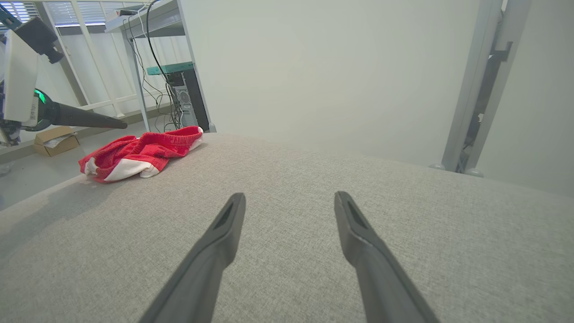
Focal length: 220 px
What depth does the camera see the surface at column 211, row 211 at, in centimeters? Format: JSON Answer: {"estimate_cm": 22.0}
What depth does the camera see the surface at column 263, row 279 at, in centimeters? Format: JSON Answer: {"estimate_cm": 14.7}
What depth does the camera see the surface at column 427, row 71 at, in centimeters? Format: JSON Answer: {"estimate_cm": 46.1}
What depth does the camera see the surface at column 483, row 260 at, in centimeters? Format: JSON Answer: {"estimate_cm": 13.9}
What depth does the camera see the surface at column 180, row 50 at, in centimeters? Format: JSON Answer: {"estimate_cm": 164.8}
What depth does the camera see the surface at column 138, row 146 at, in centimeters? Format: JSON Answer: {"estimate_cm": 32.2}
